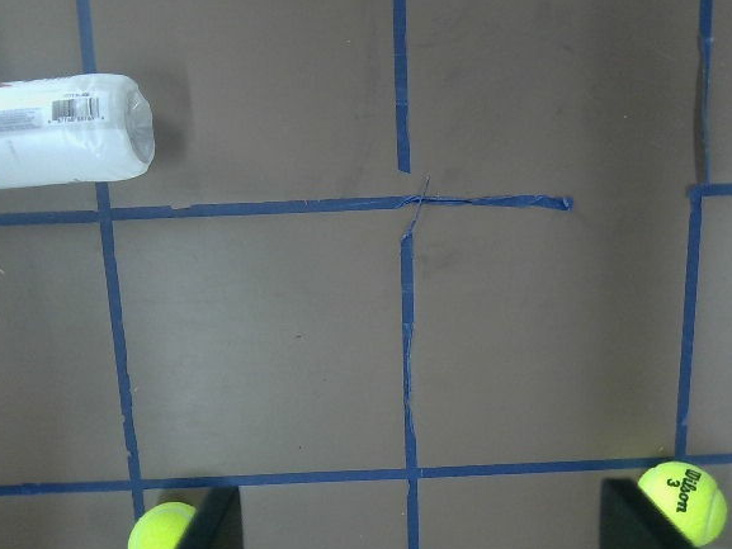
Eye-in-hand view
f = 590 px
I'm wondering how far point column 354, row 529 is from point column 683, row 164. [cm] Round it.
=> About 43 centimeters
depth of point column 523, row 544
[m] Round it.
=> About 0.54 meters
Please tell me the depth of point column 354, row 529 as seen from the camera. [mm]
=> About 537 millimeters
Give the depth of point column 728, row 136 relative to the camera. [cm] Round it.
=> About 47 centimeters
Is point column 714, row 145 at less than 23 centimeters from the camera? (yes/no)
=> No
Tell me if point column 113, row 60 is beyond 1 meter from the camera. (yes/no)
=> No
